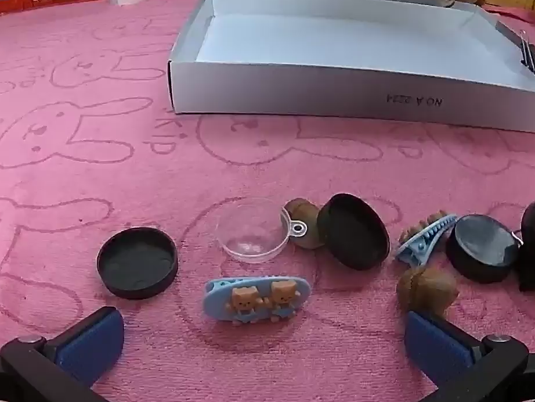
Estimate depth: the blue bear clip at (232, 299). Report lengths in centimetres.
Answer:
15 cm.
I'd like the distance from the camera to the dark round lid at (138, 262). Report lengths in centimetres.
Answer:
17 cm.
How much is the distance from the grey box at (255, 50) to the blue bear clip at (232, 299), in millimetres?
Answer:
259 mm.
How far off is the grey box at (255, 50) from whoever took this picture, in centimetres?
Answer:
35 cm.
